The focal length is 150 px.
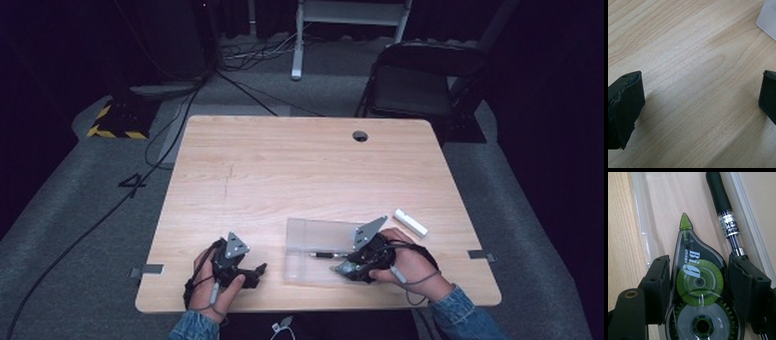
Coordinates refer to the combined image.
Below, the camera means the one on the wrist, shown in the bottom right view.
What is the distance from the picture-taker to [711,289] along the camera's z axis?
0.087 m

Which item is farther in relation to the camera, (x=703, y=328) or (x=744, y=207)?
(x=744, y=207)

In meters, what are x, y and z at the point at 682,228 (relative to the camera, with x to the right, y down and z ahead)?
(-0.006, -0.017, 0.095)

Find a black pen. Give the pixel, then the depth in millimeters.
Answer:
(725,214), 113 millimeters

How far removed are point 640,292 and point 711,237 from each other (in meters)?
0.072

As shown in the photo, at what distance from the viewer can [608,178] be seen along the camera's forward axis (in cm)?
13.8

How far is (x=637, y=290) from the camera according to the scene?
0.221 feet

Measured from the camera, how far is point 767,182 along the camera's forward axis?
0.417 ft

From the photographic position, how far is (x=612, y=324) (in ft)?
0.163

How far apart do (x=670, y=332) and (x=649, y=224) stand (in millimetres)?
83

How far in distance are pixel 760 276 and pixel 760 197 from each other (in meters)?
0.081

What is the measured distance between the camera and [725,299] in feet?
0.286

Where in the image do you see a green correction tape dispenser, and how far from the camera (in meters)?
[699, 290], 0.088 meters

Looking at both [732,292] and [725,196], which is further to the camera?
[725,196]

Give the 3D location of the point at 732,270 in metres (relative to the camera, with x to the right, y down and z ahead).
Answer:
(0.023, 0.008, 0.089)

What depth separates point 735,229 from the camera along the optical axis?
0.110 metres

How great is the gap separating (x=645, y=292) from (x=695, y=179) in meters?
0.107

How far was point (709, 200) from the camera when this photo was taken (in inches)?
4.98
